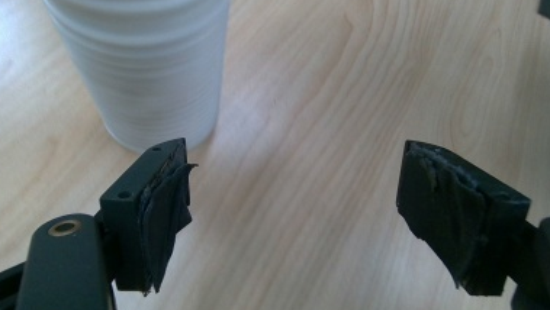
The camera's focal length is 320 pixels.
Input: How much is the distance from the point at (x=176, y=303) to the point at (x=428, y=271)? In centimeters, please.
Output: 14.3
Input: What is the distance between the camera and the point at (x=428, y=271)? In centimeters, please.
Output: 18.7
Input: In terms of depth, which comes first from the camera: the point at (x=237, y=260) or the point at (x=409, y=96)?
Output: point at (x=237, y=260)
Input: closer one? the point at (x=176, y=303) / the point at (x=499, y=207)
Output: point at (x=499, y=207)
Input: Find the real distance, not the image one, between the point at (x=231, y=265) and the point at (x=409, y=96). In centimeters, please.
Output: 18.6
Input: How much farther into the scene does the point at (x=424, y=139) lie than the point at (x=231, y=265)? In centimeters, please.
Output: 6.8
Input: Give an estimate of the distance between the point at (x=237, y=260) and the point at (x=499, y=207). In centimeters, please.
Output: 12.8
